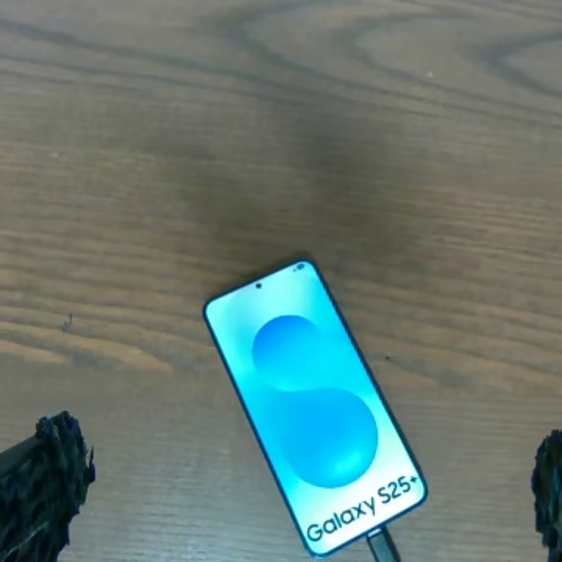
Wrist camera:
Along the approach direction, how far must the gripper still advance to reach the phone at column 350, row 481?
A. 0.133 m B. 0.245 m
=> A. 0.133 m
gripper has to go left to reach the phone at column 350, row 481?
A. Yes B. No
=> B. No
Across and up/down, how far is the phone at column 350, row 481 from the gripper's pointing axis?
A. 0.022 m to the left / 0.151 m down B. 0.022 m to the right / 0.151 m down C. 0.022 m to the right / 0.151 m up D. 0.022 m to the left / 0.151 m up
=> B. 0.022 m to the right / 0.151 m down
